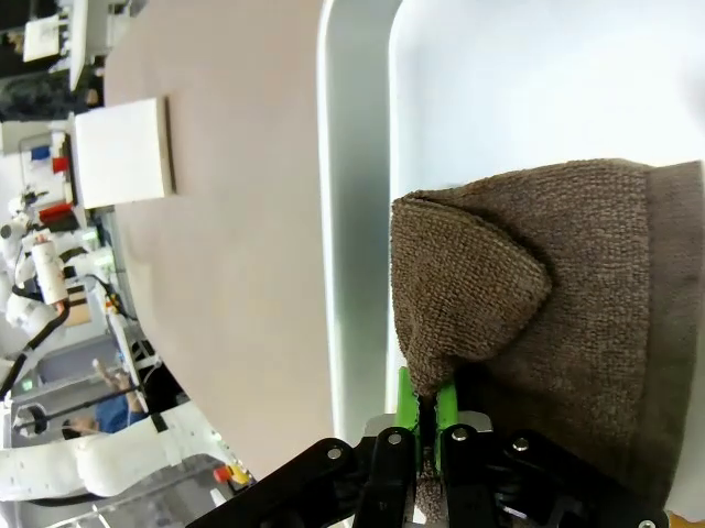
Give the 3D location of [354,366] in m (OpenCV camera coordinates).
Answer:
(0.004, 0.045, 0.195)

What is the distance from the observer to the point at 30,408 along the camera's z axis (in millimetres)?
1768

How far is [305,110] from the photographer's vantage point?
0.198 metres

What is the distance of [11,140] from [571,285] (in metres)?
5.287

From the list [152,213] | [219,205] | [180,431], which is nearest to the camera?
[219,205]

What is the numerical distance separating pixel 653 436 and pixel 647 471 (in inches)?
0.48

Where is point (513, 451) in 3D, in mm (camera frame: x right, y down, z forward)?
(41, 43, 87)

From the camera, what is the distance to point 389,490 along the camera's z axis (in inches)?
3.14

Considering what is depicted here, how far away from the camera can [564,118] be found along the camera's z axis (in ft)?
0.344

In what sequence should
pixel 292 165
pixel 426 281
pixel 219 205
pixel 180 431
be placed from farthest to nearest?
pixel 180 431 > pixel 219 205 > pixel 292 165 > pixel 426 281

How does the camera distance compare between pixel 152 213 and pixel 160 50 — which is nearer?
pixel 160 50

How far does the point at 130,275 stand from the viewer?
29.68 inches

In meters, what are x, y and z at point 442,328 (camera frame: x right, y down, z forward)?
(0.030, 0.016, 0.121)

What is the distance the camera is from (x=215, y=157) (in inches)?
11.66

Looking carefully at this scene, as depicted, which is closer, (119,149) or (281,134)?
(281,134)

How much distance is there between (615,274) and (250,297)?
25.9 cm

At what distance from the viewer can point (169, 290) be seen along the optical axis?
51.2 centimetres

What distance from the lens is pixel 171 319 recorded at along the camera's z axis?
0.540 metres

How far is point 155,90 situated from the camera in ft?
1.258

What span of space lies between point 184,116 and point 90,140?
127 millimetres

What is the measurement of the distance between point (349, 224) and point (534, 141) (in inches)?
3.26

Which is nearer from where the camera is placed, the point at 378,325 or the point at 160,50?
the point at 378,325

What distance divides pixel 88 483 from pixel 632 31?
2.997ft
